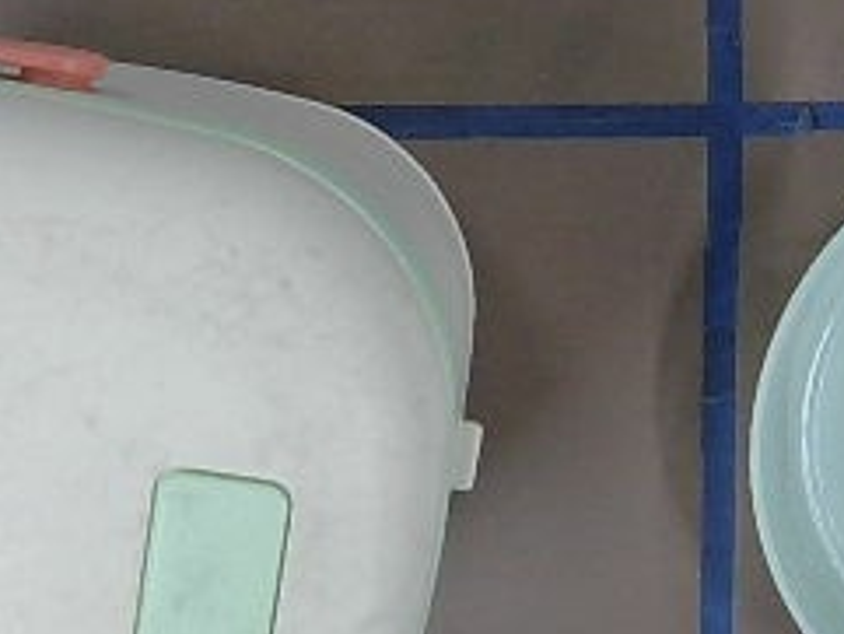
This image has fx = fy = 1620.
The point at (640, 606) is zero centimetres above the work surface.
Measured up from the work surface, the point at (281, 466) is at eighteen centimetres.
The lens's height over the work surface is forty-eight centimetres.
